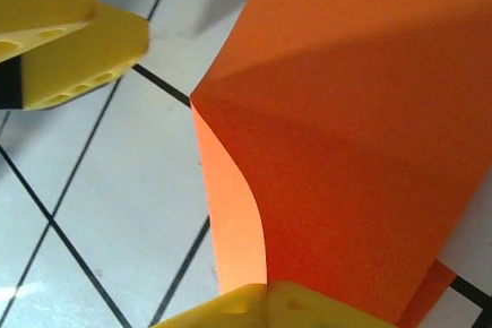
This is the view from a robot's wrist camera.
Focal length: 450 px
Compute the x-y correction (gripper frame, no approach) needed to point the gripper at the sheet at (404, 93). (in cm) 4.4cm right; 2.3cm up
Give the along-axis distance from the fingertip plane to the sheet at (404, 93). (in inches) 2.6in
